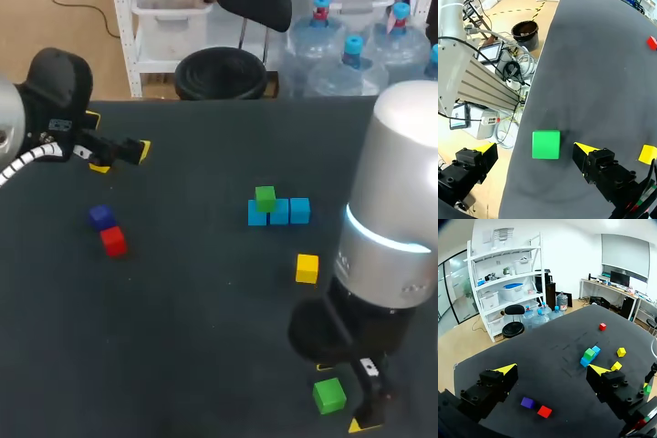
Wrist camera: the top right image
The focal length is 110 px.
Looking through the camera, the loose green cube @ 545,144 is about 10 cm away.
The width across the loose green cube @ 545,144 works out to 3 cm.
